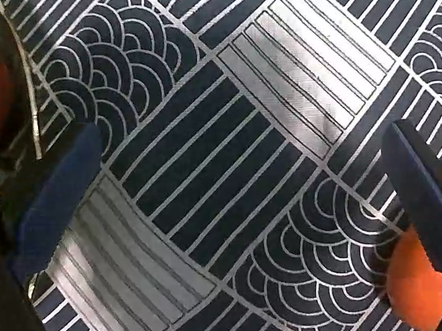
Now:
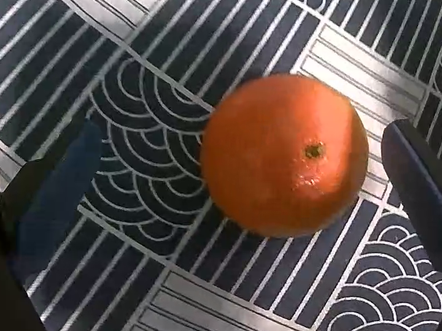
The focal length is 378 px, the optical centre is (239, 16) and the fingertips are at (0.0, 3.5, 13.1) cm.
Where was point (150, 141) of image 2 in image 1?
[336, 254]
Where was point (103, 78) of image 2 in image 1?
[301, 198]
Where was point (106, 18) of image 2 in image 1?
[305, 135]
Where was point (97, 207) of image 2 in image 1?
[281, 314]
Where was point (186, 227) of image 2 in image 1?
[353, 324]
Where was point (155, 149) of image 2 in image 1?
[338, 261]
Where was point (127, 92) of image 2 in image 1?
[321, 211]
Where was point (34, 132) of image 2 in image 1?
[227, 249]
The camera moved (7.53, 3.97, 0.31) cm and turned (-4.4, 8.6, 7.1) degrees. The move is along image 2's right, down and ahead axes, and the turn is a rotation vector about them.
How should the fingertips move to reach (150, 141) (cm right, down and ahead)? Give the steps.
In image 1: (336, 254)
Lens distortion: too large to triangulate
Depth ≈ 16.0 cm
Right of the camera ≈ -4.0 cm
Down from the camera ≈ 5.6 cm
Offset = (right, down, depth) - fingertips = (-4.0, 5.6, 16.0) - (0.0, 3.5, 13.1) = (-4.0, 2.1, 2.9) cm
Would closing now pinch that exact spot? no
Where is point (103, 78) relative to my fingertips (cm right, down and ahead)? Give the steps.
In image 1: (301, 198)
Lens distortion: too large to triangulate
Depth ≈ 16.3 cm
Right of the camera ≈ -6.2 cm
Down from the camera ≈ 2.8 cm
Offset = (right, down, depth) - fingertips = (-6.2, 2.8, 16.3) - (0.0, 3.5, 13.1) = (-6.2, -0.7, 3.2) cm
Would closing now pinch that exact spot? no
